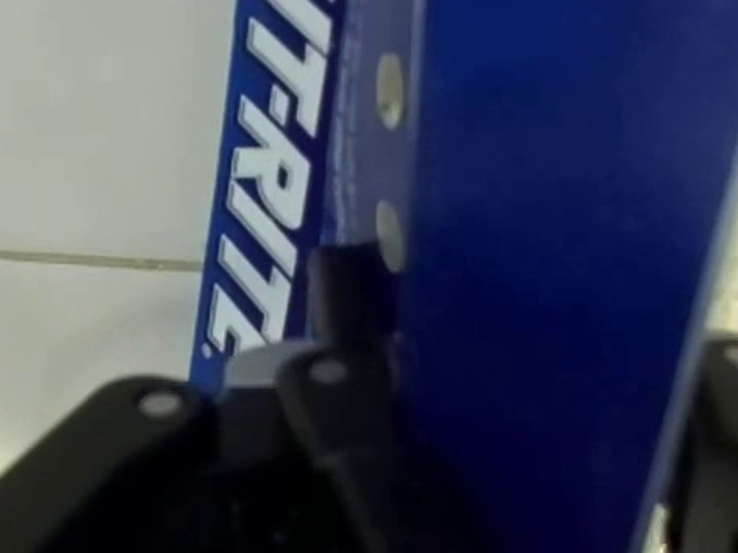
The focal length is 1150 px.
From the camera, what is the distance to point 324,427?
4.59 inches

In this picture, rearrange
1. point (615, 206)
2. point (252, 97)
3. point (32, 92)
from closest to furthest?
point (615, 206) < point (252, 97) < point (32, 92)

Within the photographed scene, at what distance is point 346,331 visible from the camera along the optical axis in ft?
0.456

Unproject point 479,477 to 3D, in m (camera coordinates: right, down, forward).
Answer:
(0.011, 0.021, 0.123)

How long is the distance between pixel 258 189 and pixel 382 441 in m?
0.103

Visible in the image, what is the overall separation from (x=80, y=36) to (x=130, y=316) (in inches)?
2.62

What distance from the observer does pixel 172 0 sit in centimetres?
23.1

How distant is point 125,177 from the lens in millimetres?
246

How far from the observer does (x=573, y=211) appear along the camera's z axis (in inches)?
4.15

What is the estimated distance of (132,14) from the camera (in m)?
0.231

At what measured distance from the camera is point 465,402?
119 millimetres

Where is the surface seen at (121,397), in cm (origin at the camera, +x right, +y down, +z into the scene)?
(-2.6, 1.2, 11.8)

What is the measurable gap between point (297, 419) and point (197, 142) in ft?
0.453

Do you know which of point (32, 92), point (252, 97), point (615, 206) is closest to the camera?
point (615, 206)

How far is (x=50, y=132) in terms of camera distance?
0.782 ft

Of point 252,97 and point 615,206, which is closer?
point 615,206

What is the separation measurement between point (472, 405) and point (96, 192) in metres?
0.149

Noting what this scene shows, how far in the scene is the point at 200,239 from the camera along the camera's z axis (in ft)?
0.842

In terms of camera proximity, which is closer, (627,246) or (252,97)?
(627,246)

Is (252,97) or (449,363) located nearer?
(449,363)

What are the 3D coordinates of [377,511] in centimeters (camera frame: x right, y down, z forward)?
(0.1, 1.9, 9.7)
